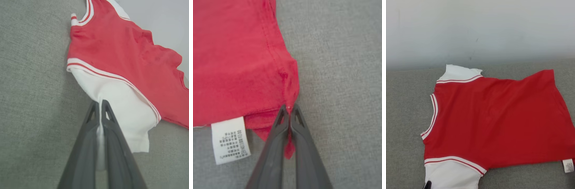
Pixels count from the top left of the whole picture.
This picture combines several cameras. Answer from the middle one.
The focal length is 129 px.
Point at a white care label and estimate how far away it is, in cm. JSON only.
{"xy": [229, 139], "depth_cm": 10.0}
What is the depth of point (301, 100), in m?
0.11
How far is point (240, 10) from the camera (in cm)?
13.7
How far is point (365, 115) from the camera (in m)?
0.11
